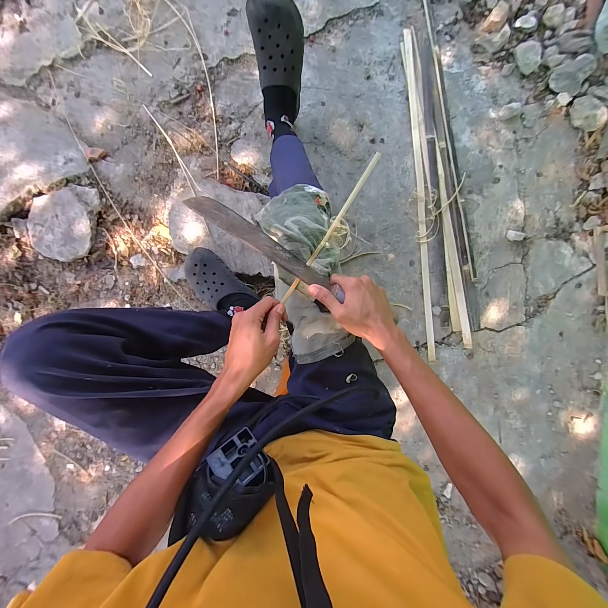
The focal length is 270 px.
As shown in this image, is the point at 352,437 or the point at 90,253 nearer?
the point at 352,437

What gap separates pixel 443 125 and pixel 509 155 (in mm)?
245

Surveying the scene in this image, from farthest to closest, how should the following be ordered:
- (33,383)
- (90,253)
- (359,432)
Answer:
(90,253) > (359,432) > (33,383)

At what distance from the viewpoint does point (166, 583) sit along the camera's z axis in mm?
129

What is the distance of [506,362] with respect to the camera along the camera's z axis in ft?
2.73

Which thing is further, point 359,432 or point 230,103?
point 230,103

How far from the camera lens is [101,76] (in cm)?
80.4

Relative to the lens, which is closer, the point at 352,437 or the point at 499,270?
the point at 352,437

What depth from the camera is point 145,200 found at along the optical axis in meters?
0.81

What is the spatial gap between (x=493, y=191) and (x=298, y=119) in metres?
0.65

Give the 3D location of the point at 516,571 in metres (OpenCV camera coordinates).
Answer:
(0.191, 0.240, 0.239)

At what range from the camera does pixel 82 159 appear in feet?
2.60

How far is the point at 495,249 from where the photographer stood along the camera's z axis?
2.725 feet

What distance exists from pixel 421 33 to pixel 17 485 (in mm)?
1947

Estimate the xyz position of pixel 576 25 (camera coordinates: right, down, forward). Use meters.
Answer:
(0.823, -0.842, 0.806)

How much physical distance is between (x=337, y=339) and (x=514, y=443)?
80.6cm

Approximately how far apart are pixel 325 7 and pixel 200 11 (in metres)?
0.38

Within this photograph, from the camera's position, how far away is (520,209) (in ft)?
2.74

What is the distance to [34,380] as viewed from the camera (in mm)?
334

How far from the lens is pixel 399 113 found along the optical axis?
0.83m

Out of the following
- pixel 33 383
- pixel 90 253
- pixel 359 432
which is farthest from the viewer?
pixel 90 253

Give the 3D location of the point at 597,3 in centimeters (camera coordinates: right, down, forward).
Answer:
(86.9, -89.2, 78.9)

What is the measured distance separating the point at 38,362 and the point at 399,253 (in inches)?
32.62
